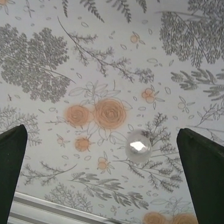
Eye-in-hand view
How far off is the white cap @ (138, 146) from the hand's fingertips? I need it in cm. 16
